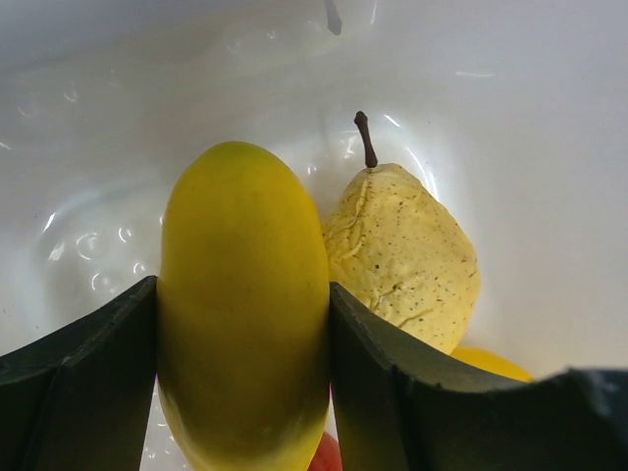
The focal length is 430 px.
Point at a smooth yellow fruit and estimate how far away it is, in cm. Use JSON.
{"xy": [243, 275], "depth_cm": 11.2}
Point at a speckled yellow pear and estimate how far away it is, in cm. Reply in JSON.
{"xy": [399, 249], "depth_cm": 15.2}
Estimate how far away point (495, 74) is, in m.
0.213
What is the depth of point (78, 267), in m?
0.189
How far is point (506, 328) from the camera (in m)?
0.244
